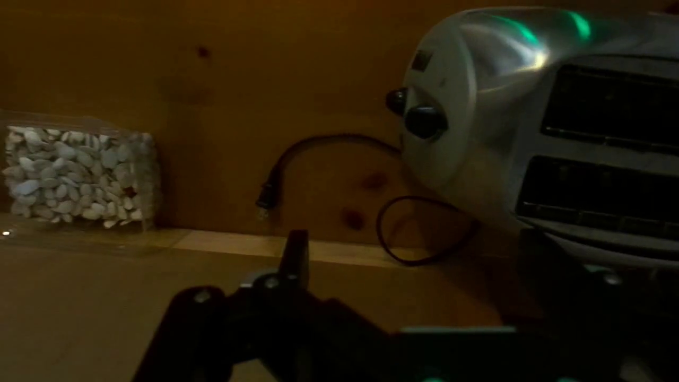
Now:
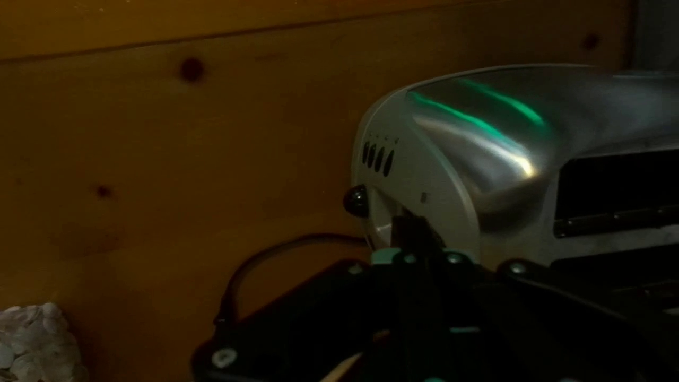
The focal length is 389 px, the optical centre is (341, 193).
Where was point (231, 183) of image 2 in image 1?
[301, 71]
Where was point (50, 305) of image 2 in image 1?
[147, 135]
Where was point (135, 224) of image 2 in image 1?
[220, 86]
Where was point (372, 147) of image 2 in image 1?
[421, 53]
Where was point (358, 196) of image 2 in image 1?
[400, 95]
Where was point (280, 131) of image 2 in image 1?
[352, 33]
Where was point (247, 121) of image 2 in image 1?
[326, 18]
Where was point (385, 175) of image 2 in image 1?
[422, 71]
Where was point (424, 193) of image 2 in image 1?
[444, 78]
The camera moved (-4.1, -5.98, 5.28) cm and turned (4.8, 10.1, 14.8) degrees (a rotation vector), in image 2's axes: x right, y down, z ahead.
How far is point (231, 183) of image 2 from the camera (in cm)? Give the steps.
In image 1: (301, 71)
Lens distortion: small
Without the rotation = (301, 71) rotated by (-4.8, -10.1, -14.8) degrees = (205, 125)
Parallax in y = 125 - 183 = -58 px
Pixels from centre = 125 - 193 = -68 px
Depth = (focal length * move down - pixels from centre * move ahead) / parallax = (389 * (-5.98) - (-68) * 5.28) / (-58) = (-2326.22 - (-359.04)) / (-58) = -1967.18 / (-58) = 33.9 cm
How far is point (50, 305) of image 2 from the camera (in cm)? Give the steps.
In image 1: (147, 135)
Lens distortion: small
Without the rotation = (147, 135) rotated by (-4.8, -10.1, -14.8) degrees = (48, 229)
Parallax in y = 229 - 305 = -76 px
Pixels from centre = 229 - 193 = 36 px
Depth = (focal length * move down - pixels from centre * move ahead) / parallax = (389 * (-5.98) - 36 * 5.28) / (-76) = (-2326.22 - 190.08) / (-76) = -2516.3 / (-76) = 33.1 cm
